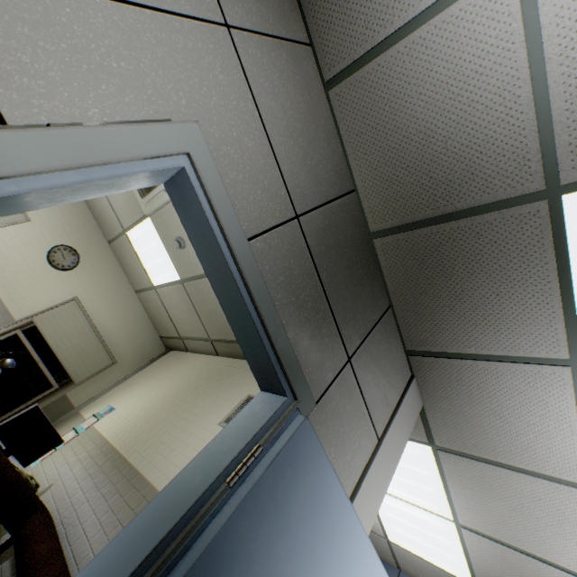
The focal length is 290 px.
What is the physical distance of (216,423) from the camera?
292 centimetres

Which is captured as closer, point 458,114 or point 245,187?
point 245,187

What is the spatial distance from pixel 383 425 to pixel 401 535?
2676 millimetres

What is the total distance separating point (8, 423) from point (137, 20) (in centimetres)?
345

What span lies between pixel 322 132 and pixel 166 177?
110 cm

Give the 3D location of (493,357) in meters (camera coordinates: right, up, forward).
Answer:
(1.38, -0.46, 1.94)

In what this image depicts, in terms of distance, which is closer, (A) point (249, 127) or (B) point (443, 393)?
(A) point (249, 127)

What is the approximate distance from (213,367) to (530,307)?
372cm

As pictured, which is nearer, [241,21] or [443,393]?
[241,21]

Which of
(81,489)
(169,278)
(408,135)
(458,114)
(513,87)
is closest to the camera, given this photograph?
(513,87)

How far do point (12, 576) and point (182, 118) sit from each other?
11.0ft

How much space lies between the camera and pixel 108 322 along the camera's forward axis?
5230 mm

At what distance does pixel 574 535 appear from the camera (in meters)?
2.13

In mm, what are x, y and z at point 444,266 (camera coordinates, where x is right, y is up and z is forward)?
(1009, 143, 1871)

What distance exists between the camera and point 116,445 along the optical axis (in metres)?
3.22

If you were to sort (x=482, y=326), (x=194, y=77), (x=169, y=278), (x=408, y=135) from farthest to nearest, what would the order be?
1. (x=169, y=278)
2. (x=482, y=326)
3. (x=408, y=135)
4. (x=194, y=77)

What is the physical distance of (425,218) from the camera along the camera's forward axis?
1816 millimetres

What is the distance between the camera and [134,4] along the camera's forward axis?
1.03 m

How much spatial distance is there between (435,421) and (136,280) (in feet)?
16.6

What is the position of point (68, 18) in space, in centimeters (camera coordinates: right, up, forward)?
(-67, 83, 88)

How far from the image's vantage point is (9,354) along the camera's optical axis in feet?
9.48

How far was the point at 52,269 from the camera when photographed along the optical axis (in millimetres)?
4734

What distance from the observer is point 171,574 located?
896mm
